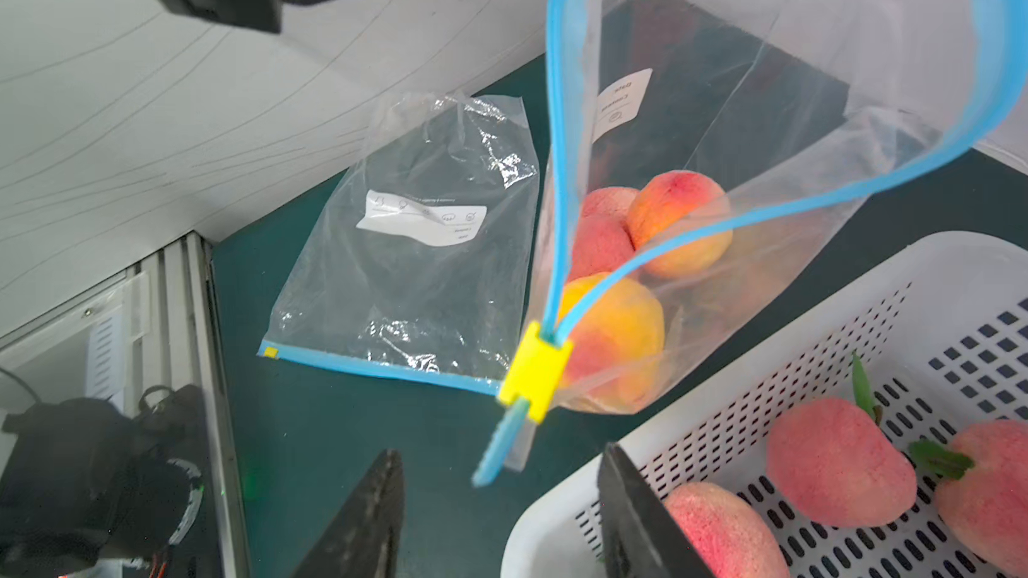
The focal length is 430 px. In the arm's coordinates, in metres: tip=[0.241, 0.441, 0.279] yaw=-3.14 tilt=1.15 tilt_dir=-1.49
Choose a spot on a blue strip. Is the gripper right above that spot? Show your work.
Blue strip: at (308, 356)
Going straight down, the gripper lands at: (551, 548)
Gap right in the picture ≈ -0.235 m
Gap up in the picture ≈ 0.154 m
Picture right, in the arm's axes = (cos(yaw), sin(yaw)) = (cos(-3.14), sin(-3.14)) = (-1.000, -0.002)
Picture up, in the arm's axes = (-sin(yaw), cos(yaw)) = (0.002, -1.000)
Move = gap right * picture right + gap up * picture up = -0.235 * (-1.000, -0.002) + 0.154 * (0.002, -1.000) = (0.235, -0.154) m
Goal = tip + move = (0.241, 0.441) + (0.235, -0.154) = (0.476, 0.287) m
Length of the move = sqrt(0.235^2 + (-0.154)^2) = 0.281 m
Lined up (within 0.02 m)? 0.281 >= 0.02, so no
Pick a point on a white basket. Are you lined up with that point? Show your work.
White basket: at (960, 322)
Going straight down, the gripper lands at: (551, 548)
Gap right in the picture ≈ 0.267 m
Gap up in the picture ≈ 0.112 m
Picture right, in the arm's axes = (cos(yaw), sin(yaw)) = (cos(-3.14), sin(-3.14)) = (-1.000, -0.002)
Picture up, in the arm's axes = (-sin(yaw), cos(yaw)) = (0.002, -1.000)
Move = gap right * picture right + gap up * picture up = 0.267 * (-1.000, -0.002) + 0.112 * (0.002, -1.000) = (-0.267, -0.113) m
Goal = tip + move = (0.241, 0.441) + (-0.267, -0.113) = (-0.026, 0.328) m
Length of the move = sqrt((-0.267)^2 + (-0.113)^2) = 0.290 m
Lined up (within 0.02 m)? 0.290 >= 0.02, so no
